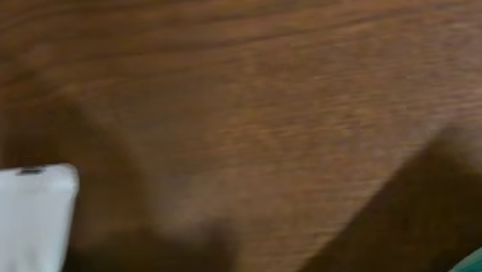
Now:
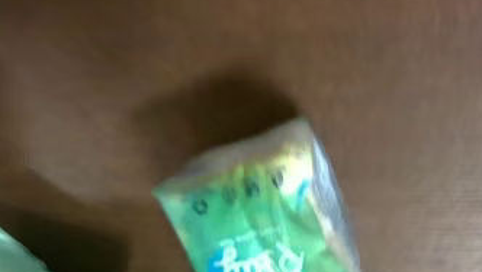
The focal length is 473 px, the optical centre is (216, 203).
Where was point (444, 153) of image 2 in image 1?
out of view
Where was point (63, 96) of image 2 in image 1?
[200, 179]
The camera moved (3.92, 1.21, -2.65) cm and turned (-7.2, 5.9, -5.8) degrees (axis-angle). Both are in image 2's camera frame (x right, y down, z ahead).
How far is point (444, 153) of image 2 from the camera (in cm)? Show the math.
In image 1: out of view, so can't triangulate
Depth by eye ~ 16.1 cm
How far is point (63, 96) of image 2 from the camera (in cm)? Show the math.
In image 1: (200, 179)
Lens distortion: small
With the camera's turn undone = (200, 179) rotated by (7.2, -5.9, 5.8) degrees = (156, 114)
Disparity in x = 156 - 63 = 93 px
Pixels from centre = 156 - 216 = -60 px
Depth = (focal length * move right - pixels from centre * move ahead) / disparity = (473 * 3.92 - (-60) * (-2.65)) / 93 = (1854.16 - 159) / 93 = 1695.16 / 93 = 18.2 cm
